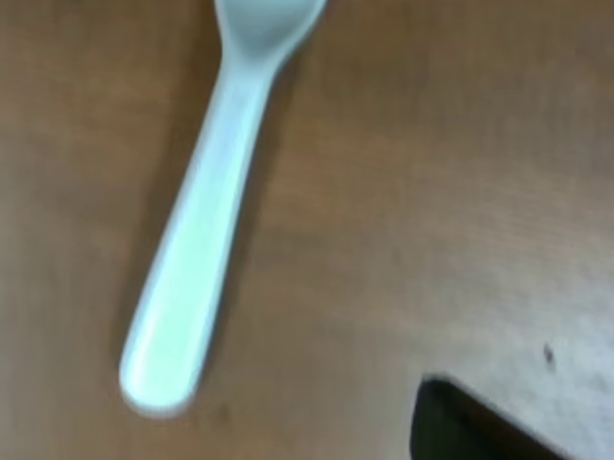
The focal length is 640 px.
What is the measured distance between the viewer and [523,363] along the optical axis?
190mm

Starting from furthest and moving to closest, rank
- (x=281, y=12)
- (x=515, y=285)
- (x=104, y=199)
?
(x=515, y=285) → (x=104, y=199) → (x=281, y=12)

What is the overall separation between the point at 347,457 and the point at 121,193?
0.106 meters

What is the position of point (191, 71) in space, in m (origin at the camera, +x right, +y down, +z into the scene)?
(-0.028, -0.038, 0.148)

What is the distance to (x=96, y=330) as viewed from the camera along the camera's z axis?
175mm

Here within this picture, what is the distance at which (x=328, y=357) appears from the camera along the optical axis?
185 mm

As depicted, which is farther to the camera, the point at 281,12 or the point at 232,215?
the point at 232,215

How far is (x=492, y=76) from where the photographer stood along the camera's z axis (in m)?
0.156

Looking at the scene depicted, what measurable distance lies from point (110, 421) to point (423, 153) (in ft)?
0.394

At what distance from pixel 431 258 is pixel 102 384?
10.0cm

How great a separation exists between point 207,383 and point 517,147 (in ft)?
0.345

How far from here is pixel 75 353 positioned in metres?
0.178

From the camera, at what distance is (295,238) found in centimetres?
16.9

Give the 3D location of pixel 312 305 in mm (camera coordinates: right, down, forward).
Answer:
(1, 20, 177)

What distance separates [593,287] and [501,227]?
1.22 inches

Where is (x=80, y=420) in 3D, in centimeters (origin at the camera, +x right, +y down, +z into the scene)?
(-6.9, 5.8, 18.7)

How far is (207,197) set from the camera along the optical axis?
0.507 feet

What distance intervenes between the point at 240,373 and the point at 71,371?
0.163ft

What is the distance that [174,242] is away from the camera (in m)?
0.159

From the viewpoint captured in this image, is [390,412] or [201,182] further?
[390,412]

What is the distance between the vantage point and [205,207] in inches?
6.13

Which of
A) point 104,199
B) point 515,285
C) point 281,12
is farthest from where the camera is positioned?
point 515,285
